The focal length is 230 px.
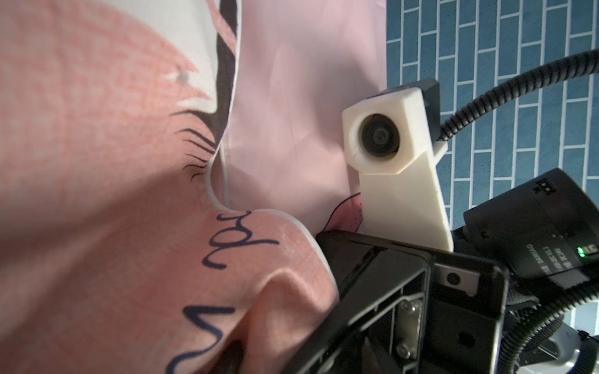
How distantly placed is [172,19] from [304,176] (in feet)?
0.29

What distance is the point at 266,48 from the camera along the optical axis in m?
0.11

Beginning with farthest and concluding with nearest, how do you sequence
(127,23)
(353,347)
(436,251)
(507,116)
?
(507,116) → (436,251) → (353,347) → (127,23)

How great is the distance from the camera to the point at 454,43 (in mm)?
576

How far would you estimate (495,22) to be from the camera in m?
0.54

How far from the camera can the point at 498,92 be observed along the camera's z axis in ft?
0.38

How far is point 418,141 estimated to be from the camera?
3.83 inches

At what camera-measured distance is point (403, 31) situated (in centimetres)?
62.4

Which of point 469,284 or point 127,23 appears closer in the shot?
point 127,23

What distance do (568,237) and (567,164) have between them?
1.879 feet

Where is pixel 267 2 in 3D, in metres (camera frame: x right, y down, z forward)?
(-0.014, -0.075, 0.107)

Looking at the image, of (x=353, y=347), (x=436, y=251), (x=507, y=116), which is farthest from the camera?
(x=507, y=116)

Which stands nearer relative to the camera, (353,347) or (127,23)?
(127,23)

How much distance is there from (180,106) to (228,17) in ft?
0.12

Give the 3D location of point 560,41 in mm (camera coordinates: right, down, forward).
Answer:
(551, -287, 490)

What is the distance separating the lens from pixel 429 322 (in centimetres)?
11.0

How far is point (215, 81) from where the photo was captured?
0.08m

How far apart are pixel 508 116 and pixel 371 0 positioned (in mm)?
589

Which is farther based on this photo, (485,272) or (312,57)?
(312,57)

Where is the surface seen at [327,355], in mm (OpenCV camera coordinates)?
(10, 57, 80)

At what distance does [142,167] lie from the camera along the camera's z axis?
0.217ft

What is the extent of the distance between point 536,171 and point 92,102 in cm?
73.8

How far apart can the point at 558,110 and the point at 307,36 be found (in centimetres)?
67.7
